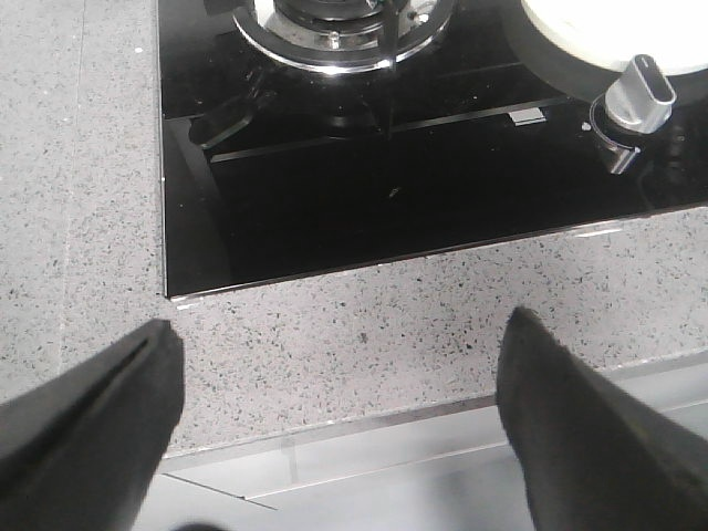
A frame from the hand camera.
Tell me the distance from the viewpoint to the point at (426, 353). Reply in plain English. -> I'd say 29.8 centimetres.
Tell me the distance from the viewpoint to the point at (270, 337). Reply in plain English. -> I'd say 30.4 centimetres.
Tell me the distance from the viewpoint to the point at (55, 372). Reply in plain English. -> I'd say 29.8 centimetres.
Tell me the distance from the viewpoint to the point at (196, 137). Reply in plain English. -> I'd say 37.1 centimetres.
